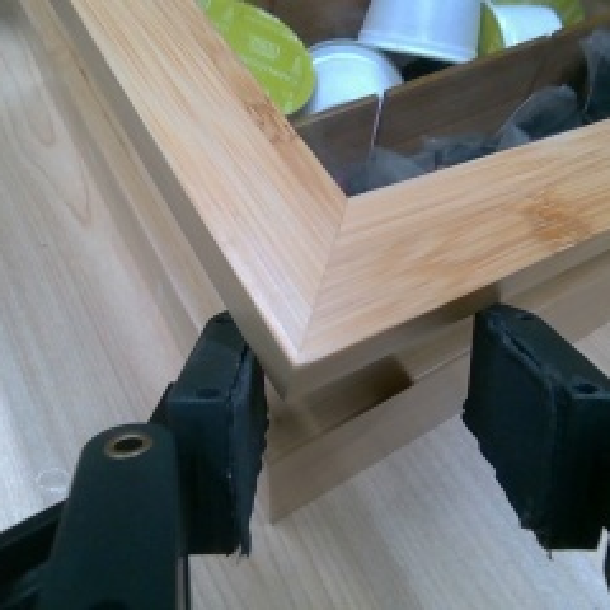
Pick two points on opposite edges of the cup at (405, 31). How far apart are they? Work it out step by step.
Real size ≈ 4.2 cm
Endpoints: (362, 31), (476, 31)
Size in the image = 476 − 362 = 114 px
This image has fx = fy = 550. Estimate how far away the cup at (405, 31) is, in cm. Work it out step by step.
Depth = focal length × real size ÷ size in the image = 550 × 4.2 ÷ 114 = 20.3 cm
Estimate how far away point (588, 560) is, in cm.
17.2
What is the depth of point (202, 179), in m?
0.09
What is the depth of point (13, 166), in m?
0.23
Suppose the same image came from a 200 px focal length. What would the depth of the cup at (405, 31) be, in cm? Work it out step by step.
Depth = focal length × real size ÷ size in the image = 200 × 4.2 ÷ 114 = 7.4 cm
